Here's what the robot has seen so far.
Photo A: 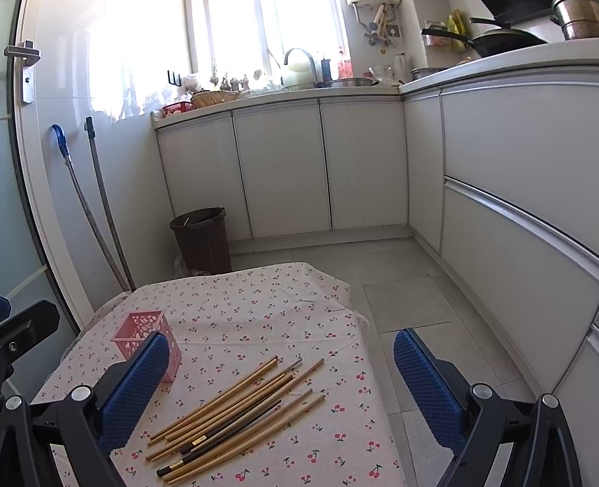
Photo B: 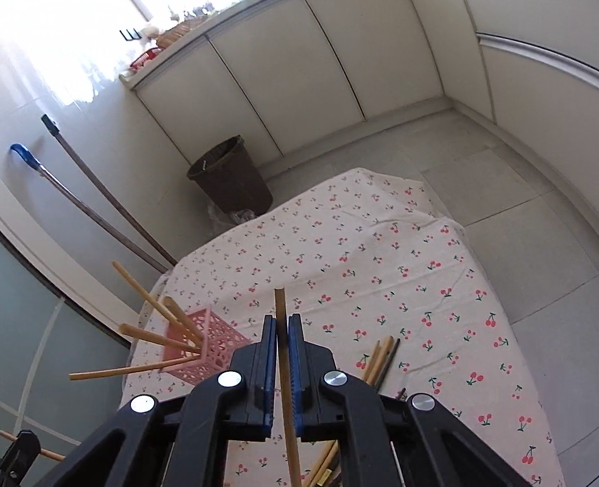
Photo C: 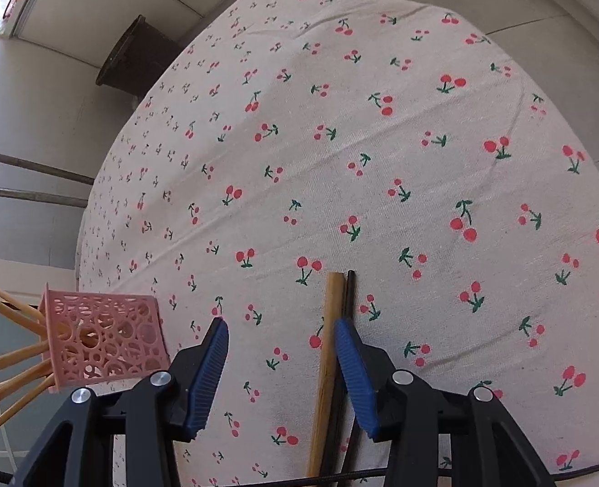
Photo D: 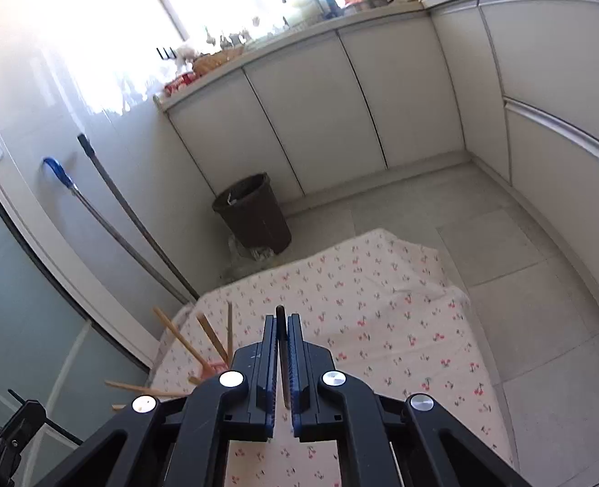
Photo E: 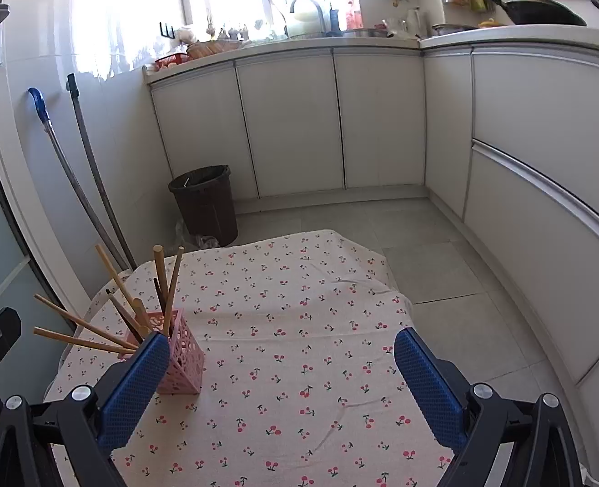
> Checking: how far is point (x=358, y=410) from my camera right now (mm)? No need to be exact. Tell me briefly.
Looks like 286 mm.
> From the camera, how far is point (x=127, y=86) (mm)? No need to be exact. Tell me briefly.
Close to 824 mm.
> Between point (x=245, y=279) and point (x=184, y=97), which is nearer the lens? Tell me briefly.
It's point (x=245, y=279).
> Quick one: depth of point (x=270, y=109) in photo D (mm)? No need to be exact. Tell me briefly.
Around 1060 mm.
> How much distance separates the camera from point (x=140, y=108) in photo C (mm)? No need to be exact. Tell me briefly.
Roughly 312 mm from the viewpoint.
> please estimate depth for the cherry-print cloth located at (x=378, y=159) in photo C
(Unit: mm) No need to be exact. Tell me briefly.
Estimated at 133 mm.
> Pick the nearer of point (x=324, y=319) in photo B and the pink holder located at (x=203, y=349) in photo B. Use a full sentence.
The nearer one is the pink holder located at (x=203, y=349) in photo B.
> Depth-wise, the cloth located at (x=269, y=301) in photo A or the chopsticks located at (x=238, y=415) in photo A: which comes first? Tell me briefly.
Closer: the chopsticks
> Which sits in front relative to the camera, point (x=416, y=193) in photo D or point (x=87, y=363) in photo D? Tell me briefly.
It looks like point (x=87, y=363) in photo D is nearer.
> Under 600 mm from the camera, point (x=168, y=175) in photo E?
No
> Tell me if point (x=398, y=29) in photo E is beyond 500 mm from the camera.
Yes
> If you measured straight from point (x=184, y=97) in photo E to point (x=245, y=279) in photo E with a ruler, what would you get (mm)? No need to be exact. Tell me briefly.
About 964 mm apart.
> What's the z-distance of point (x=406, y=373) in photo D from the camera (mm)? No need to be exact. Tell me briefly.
The depth is 339 mm.
